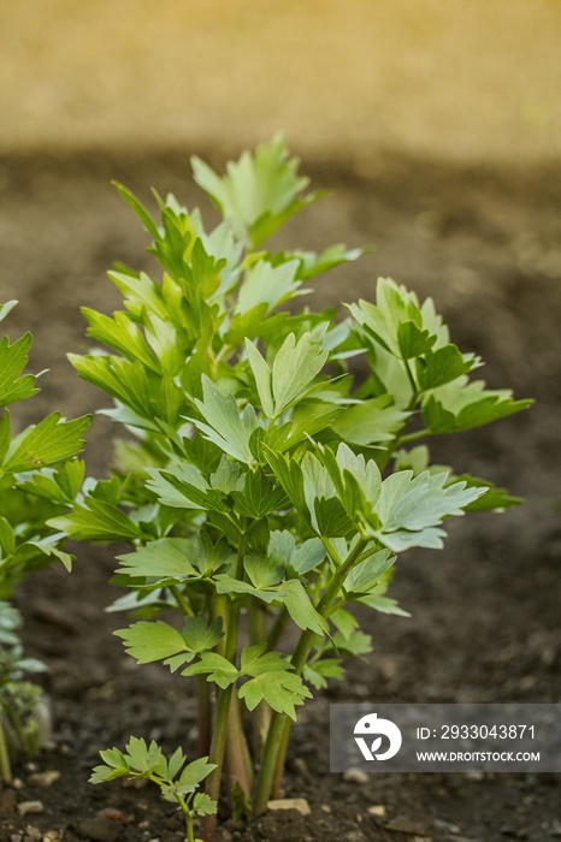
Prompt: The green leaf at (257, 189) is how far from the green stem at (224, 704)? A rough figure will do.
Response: Approximately 33 cm.

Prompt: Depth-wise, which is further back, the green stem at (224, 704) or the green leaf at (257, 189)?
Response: Farther: the green leaf

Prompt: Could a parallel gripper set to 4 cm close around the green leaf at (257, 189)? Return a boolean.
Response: False

